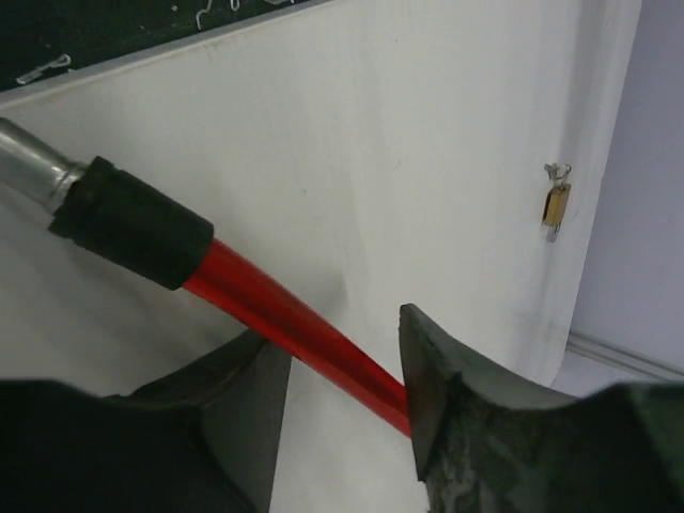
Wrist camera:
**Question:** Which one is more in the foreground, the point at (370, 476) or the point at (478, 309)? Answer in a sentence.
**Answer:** The point at (370, 476) and the point at (478, 309) differ in depth, and the closer of them is the point at (370, 476).

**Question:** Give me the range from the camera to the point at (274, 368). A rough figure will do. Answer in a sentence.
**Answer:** The range from the camera to the point at (274, 368) is 0.12 metres.

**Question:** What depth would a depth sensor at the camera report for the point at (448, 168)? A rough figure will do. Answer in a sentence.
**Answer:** The point at (448, 168) lies at roughly 0.22 metres from the camera.

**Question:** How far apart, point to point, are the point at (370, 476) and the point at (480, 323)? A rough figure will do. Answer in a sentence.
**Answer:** Taking depth into account, the point at (370, 476) and the point at (480, 323) are 0.15 metres apart.

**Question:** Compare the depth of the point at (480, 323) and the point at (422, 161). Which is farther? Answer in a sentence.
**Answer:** Of the point at (480, 323) and the point at (422, 161), the more distant from the viewpoint is the point at (480, 323).

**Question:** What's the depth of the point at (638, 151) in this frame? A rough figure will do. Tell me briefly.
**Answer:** The depth of the point at (638, 151) is 0.58 metres.

